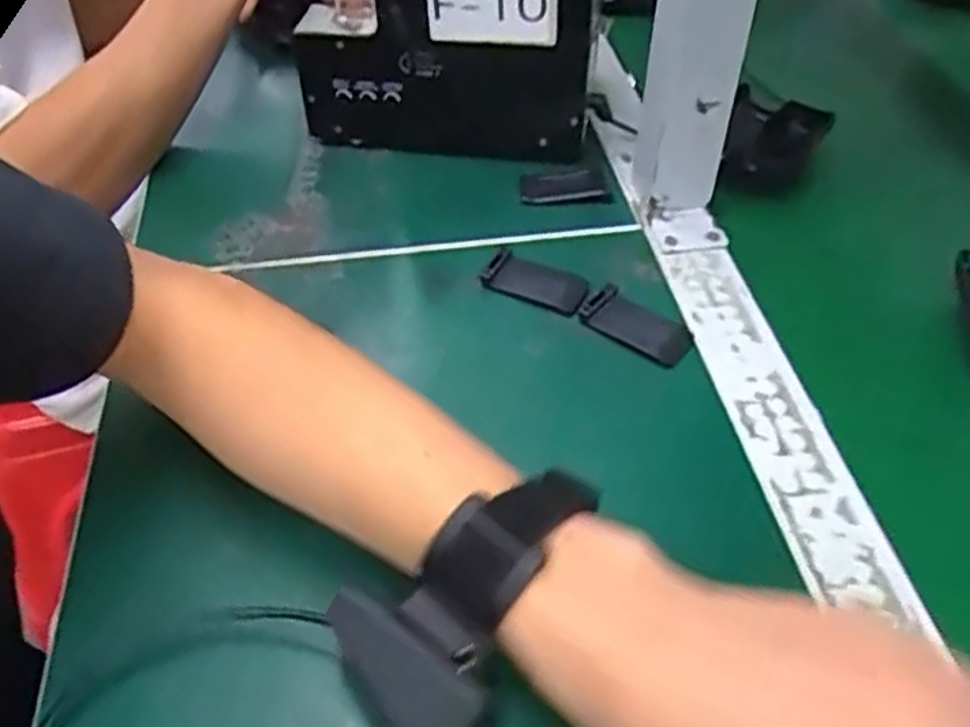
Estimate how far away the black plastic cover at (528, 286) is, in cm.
48.3
